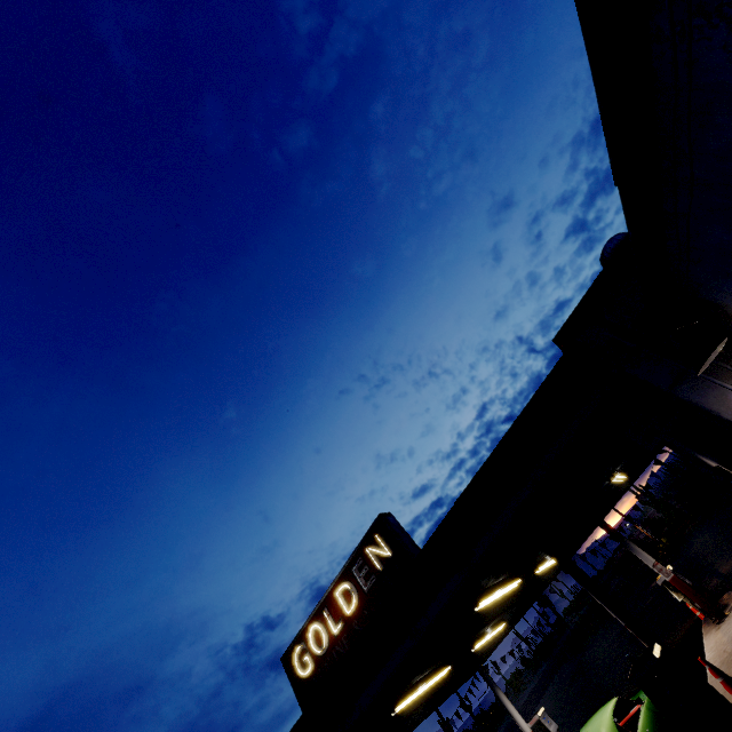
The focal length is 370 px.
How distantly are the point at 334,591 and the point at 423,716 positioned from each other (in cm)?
874

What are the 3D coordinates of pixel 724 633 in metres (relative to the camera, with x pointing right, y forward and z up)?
(9.64, 9.84, -7.18)

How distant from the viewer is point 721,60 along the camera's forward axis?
67.6 inches

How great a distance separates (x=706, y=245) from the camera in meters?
3.06

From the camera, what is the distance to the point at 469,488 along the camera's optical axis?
589 centimetres

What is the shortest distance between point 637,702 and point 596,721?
119 centimetres

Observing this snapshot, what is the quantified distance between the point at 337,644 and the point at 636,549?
1014 centimetres

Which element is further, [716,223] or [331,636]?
[331,636]

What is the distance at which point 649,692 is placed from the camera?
5922mm

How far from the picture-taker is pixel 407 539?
895 centimetres

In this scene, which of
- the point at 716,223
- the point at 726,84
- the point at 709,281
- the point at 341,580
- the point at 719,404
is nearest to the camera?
the point at 726,84

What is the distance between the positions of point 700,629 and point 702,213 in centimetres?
1681

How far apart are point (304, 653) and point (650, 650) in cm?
798

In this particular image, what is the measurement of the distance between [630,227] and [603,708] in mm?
9764

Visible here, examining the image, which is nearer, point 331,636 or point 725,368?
point 725,368

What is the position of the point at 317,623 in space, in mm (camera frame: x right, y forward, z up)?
(-1304, 9820, -6920)

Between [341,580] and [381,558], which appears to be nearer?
[381,558]

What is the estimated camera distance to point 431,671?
10508 mm

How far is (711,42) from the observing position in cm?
167

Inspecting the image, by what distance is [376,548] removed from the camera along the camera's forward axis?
362 inches

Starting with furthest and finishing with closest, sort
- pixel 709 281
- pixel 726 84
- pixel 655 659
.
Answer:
pixel 655 659 → pixel 709 281 → pixel 726 84

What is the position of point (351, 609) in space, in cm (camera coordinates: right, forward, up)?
(-36, 919, -610)

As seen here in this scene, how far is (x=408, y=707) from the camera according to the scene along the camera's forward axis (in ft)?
36.5
